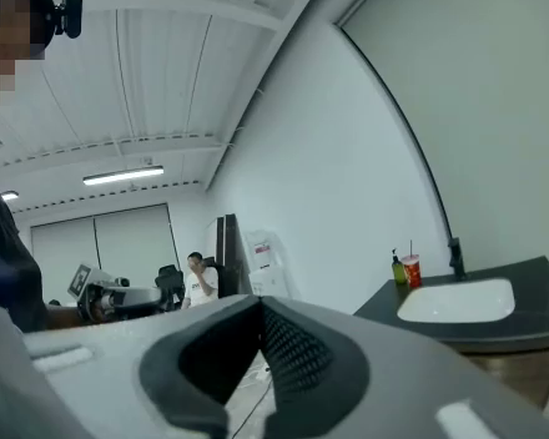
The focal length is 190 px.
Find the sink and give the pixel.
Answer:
(461, 301)

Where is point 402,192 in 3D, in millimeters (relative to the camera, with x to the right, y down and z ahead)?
(693, -133, 914)

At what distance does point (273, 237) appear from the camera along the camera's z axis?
2122 mm

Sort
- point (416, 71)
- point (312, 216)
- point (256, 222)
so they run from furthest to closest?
point (256, 222)
point (312, 216)
point (416, 71)

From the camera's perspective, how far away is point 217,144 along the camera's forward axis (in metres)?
2.559

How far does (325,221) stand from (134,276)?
12.981 ft

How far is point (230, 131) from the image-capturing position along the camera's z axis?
7.469 feet

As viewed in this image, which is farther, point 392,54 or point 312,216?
point 312,216

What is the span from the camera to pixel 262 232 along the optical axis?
2123mm

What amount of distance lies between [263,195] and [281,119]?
876mm

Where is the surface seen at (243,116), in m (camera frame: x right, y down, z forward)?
(-0.381, -1.319, 2.175)

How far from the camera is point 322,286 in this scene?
1.609 metres

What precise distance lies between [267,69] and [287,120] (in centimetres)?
67.0

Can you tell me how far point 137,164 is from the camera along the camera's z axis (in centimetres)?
253.3

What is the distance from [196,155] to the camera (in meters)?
2.957

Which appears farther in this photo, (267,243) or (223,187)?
(223,187)

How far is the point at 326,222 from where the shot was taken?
56.81 inches

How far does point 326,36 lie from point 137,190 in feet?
13.953
